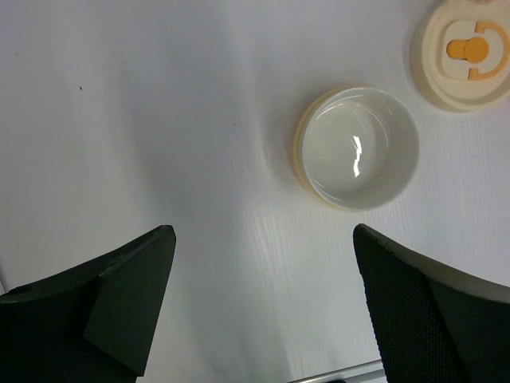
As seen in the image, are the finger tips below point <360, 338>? No.
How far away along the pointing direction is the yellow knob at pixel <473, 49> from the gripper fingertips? Estimated 22 cm.
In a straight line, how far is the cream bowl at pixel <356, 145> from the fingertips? The cream bowl is 20 cm away.
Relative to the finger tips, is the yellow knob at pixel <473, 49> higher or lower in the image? In the image, the yellow knob at pixel <473, 49> appears higher than the finger tips.
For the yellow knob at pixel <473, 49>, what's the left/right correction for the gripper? Maybe 21 cm right.
